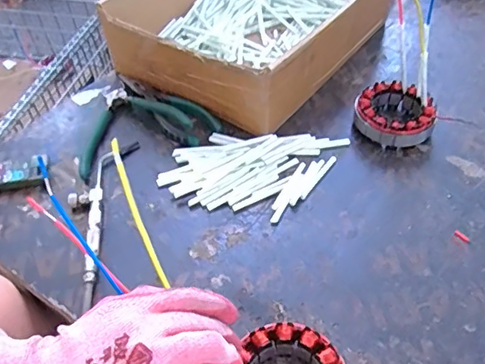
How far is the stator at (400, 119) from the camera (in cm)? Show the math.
Edges: (353, 115), (437, 115)
True size ~ 9.3 cm
Apparent size = 437 - 353 = 84 px
Focal length ~ 500 px
Distance = focal length * true size / apparent size = 500 * 9.3 / 84 = 55.4 cm
